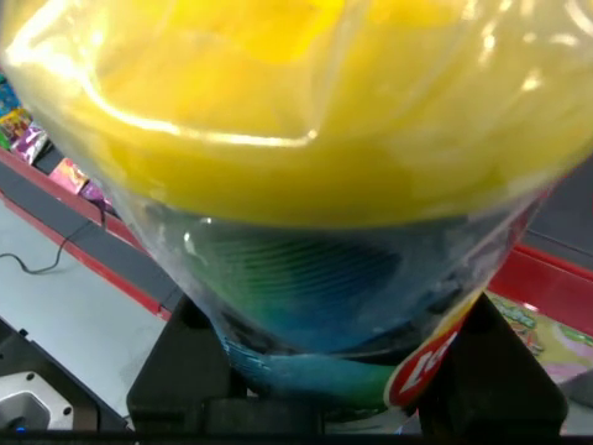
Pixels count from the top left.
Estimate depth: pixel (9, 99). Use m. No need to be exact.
1.0 m

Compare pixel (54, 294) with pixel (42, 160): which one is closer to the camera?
pixel (42, 160)

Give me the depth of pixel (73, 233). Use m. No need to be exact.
1.3 m

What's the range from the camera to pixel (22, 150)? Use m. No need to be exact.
0.9 m

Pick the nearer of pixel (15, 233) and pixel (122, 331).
pixel (122, 331)

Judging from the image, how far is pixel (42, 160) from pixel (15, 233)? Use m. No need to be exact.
0.7 m

